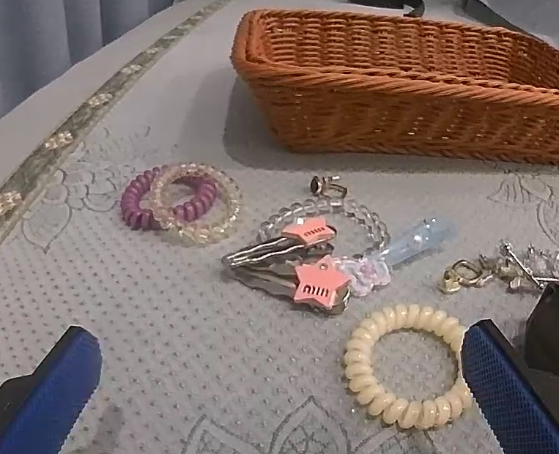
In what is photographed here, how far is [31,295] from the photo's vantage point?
0.618 ft

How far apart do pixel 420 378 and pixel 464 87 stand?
0.16 meters

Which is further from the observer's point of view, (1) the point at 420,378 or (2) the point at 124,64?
(2) the point at 124,64

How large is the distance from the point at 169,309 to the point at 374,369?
8.7cm

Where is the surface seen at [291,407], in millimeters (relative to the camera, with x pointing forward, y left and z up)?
(150, -4, -63)

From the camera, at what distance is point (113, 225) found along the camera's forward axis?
0.758ft

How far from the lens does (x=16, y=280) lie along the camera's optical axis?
19.6 centimetres

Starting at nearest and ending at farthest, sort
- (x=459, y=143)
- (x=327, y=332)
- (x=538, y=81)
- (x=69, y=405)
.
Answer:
(x=69, y=405) → (x=327, y=332) → (x=459, y=143) → (x=538, y=81)

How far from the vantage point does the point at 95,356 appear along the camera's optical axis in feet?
0.37

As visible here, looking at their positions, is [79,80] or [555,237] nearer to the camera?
[555,237]

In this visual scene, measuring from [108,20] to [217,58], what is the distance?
17.53 inches

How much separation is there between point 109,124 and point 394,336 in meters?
0.28

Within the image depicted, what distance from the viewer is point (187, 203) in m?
0.24

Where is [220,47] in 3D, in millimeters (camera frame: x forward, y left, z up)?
(517, 73, 218)

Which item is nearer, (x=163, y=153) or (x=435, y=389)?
(x=435, y=389)

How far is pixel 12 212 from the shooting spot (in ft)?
0.80

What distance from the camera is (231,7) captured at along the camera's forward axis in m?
0.82

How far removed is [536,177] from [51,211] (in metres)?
0.32

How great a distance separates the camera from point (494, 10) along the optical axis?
856 mm

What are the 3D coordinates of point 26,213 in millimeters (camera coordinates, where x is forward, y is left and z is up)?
(243, 154, 7)

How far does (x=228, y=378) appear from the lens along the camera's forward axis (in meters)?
0.16

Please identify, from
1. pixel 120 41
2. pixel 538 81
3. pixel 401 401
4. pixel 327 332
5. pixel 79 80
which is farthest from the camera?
pixel 120 41

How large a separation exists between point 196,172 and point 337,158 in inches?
3.63
